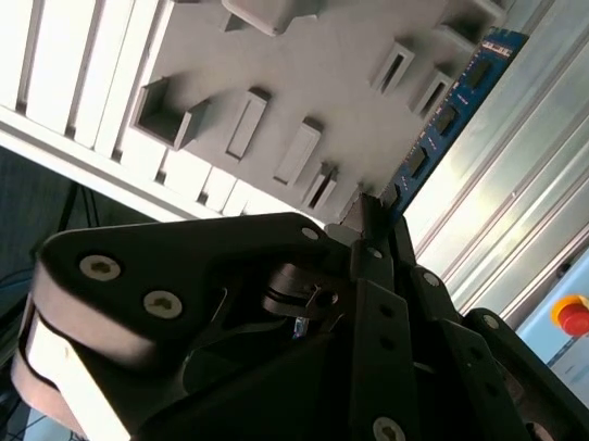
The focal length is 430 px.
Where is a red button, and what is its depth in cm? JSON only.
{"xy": [578, 320], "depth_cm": 37.5}
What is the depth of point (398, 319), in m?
0.097
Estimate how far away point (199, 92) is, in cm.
33.4
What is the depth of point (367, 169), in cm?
36.3
